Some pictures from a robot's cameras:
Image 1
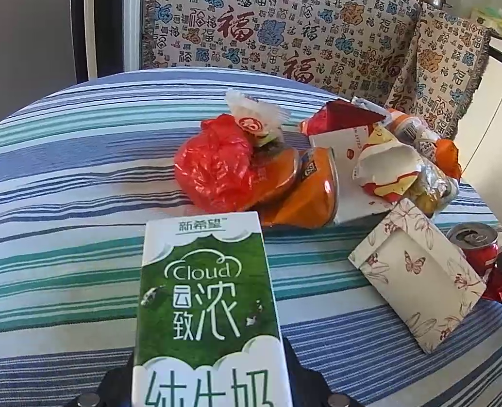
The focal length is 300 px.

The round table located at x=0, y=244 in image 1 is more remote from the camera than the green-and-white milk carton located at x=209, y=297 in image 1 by 3.8 cm.
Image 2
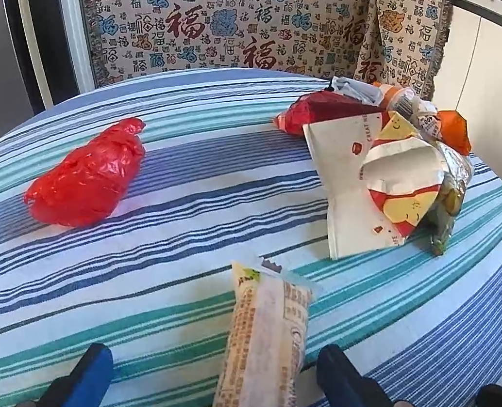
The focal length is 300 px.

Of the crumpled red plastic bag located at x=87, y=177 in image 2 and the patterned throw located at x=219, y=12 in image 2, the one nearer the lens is the crumpled red plastic bag.
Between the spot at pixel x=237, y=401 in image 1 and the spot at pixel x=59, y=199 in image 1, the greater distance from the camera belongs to the spot at pixel x=59, y=199 in image 1.
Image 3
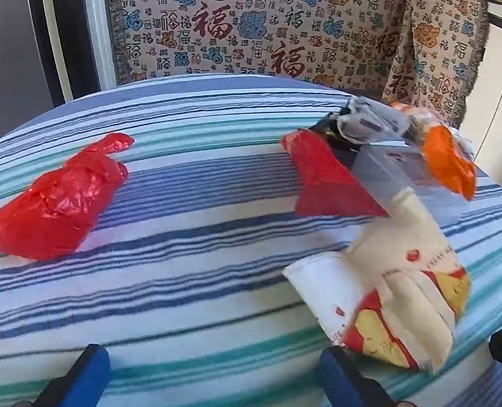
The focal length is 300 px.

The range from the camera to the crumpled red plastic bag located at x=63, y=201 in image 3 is 12.6 cm.
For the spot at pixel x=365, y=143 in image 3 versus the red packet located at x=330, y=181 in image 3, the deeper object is the spot at pixel x=365, y=143 in image 3.
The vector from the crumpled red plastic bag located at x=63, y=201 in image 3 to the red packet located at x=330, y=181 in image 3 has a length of 12.9 cm.
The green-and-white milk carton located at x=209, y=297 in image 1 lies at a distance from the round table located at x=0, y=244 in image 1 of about 14.4 cm.
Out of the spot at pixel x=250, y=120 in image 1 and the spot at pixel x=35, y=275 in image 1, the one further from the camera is the spot at pixel x=250, y=120 in image 1.
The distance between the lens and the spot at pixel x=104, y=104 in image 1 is 30.2 cm.
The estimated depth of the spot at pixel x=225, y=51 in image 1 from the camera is 93.0 cm.
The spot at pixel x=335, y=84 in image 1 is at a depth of 105.3 cm.
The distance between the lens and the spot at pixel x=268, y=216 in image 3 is 17.6 cm.
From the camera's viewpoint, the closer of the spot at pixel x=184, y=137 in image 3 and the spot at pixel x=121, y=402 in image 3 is the spot at pixel x=121, y=402 in image 3.
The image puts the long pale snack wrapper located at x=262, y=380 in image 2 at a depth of 8.0 cm.
